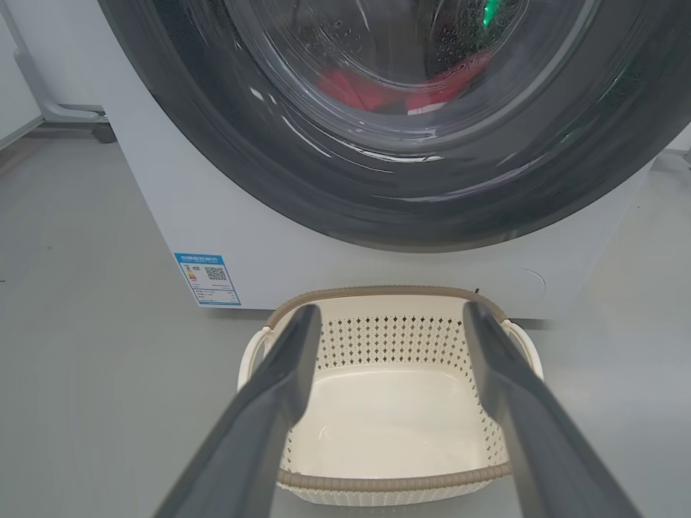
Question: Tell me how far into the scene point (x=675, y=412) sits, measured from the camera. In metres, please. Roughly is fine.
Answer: 0.43 metres

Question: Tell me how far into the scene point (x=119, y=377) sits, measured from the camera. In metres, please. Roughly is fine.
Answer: 0.43 metres

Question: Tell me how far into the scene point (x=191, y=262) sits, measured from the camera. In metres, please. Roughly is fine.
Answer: 0.51 metres

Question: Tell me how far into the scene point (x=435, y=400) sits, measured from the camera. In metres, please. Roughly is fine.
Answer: 0.43 metres

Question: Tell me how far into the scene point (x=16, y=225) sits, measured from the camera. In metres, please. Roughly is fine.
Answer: 0.61 metres

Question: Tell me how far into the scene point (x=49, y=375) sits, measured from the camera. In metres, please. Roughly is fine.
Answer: 0.43 metres

